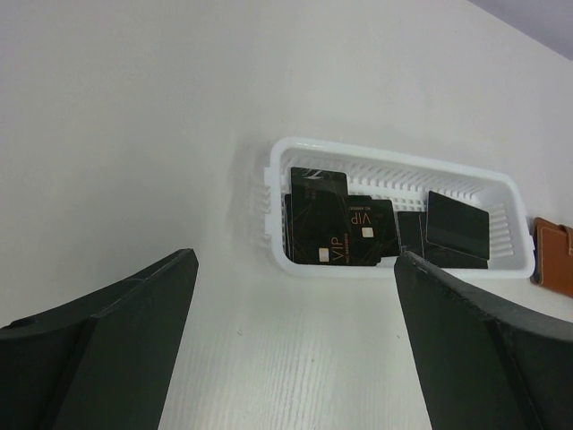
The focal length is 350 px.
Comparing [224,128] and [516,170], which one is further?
[516,170]

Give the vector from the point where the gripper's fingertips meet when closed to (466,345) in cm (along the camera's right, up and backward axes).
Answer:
(4.3, -1.3, 6.2)

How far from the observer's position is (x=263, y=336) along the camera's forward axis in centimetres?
25.8

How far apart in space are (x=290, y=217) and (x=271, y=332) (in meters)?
0.09

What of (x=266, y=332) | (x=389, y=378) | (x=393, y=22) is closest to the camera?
(x=266, y=332)

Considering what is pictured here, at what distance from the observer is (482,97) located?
1.452ft

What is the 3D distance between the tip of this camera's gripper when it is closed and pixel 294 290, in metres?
0.13

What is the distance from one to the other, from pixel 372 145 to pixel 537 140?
0.28m

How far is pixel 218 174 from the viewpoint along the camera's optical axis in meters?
0.28

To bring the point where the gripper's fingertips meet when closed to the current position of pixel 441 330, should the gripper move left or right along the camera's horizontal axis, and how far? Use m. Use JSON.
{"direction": "right", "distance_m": 0.043}

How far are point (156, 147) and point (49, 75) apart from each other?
88mm

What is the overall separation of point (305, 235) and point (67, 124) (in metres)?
0.19

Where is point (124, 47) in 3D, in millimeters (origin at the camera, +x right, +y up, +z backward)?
(-133, 135, -278)

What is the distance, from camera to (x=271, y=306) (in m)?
0.27

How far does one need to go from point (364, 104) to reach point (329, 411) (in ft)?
0.93

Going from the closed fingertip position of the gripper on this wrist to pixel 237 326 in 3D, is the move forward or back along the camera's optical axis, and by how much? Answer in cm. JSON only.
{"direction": "forward", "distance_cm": 10.4}

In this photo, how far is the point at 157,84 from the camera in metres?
0.28

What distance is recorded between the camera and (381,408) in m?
0.28

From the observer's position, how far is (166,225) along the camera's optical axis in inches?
9.96

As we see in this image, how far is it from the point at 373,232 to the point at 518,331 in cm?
24.2

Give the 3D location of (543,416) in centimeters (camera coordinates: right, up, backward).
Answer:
(4.5, -3.6, -6.2)

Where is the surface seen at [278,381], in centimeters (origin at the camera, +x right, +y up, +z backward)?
(-0.9, -12.1, -25.4)

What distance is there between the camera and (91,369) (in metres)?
0.07

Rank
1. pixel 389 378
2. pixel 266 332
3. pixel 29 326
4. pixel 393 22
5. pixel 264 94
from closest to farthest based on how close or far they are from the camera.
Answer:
pixel 29 326
pixel 266 332
pixel 389 378
pixel 264 94
pixel 393 22

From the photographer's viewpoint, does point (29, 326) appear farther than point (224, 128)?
No

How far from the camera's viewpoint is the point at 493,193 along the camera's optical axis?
1.205 ft

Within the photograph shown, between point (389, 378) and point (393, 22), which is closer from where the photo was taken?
point (389, 378)
